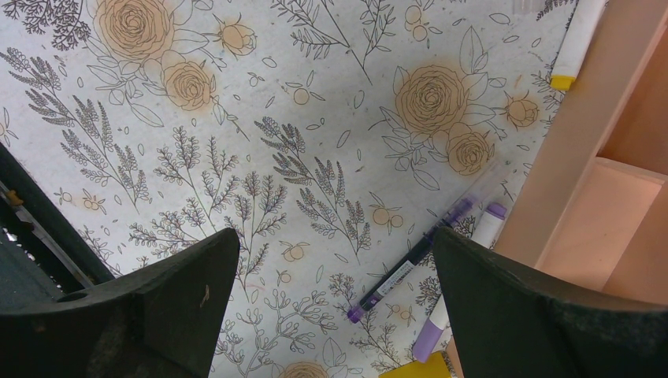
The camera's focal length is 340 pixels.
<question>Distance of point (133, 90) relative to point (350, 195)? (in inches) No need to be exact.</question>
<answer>~6 inches.</answer>
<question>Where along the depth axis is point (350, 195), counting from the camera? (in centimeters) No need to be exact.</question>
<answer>~22 centimeters.</answer>
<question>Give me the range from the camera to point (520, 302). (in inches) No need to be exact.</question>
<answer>~3 inches.</answer>
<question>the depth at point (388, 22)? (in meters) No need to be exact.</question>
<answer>~0.19 meters.</answer>
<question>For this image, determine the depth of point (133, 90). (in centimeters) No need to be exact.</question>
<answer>~19 centimeters.</answer>
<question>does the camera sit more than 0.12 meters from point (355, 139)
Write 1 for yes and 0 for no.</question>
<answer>1</answer>
